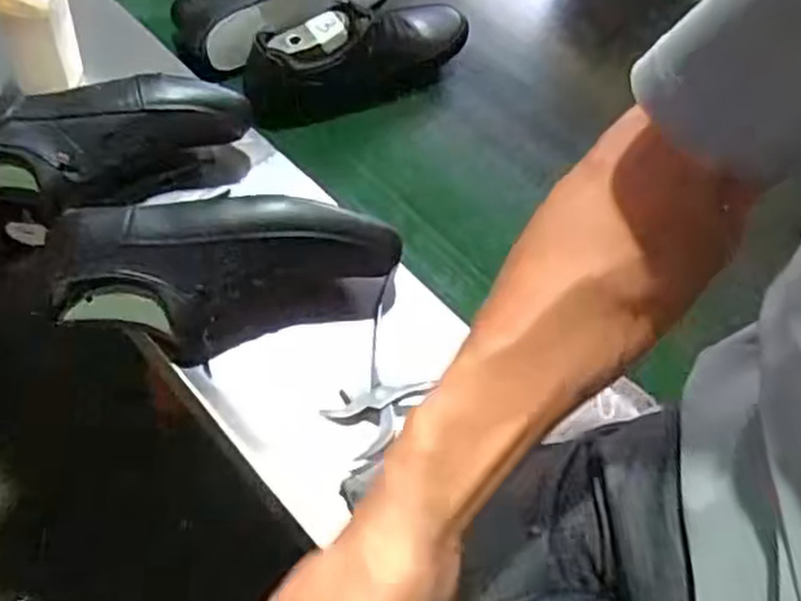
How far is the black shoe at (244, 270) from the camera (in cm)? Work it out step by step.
Edge pixels: (49, 295), (399, 266)
True size parallel to the image plane ~ 28.8 cm
Size in the image = sqrt((399 - 49)**2 + (295 - 266)**2) = 351 px
Focal length ~ 760 px
Depth = focal length * true size / size in the image = 760 * 28.8 / 351 = 62.4 cm
